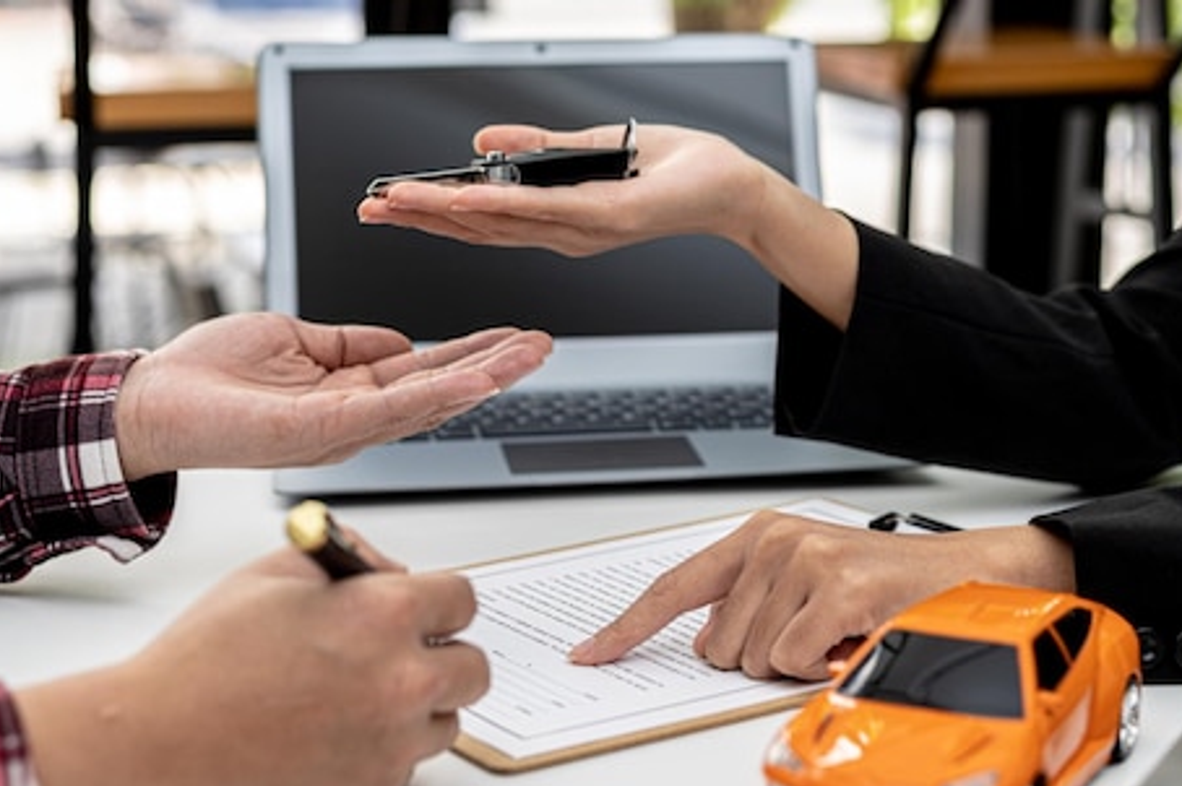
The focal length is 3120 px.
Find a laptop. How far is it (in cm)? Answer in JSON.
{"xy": [602, 311], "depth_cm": 206.1}
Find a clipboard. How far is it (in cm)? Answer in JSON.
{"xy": [610, 691], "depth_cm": 150.5}
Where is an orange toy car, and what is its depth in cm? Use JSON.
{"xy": [959, 732], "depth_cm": 128.0}
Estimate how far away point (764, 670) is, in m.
1.516
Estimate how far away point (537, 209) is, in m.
1.586
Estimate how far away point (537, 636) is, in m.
1.576
